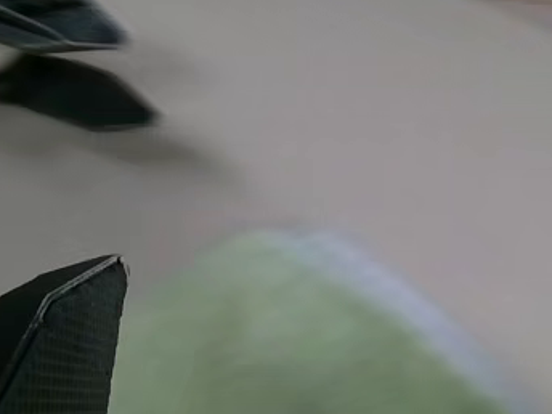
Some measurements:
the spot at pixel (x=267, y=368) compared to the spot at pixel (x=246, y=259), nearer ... spot at pixel (x=267, y=368)
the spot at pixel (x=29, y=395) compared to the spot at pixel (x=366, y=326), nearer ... spot at pixel (x=29, y=395)
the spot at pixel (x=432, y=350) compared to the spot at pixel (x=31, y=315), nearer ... spot at pixel (x=31, y=315)
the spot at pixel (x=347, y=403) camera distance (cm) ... 22
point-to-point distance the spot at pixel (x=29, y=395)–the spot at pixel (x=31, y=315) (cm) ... 1
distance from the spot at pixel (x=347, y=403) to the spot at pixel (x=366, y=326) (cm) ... 4
